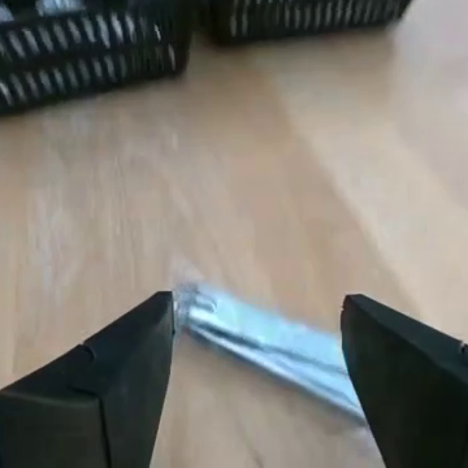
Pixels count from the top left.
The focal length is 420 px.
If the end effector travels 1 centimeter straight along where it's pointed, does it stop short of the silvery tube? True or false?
True
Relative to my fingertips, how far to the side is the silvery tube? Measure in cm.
Right 0.9 centimeters
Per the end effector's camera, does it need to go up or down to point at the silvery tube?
Down
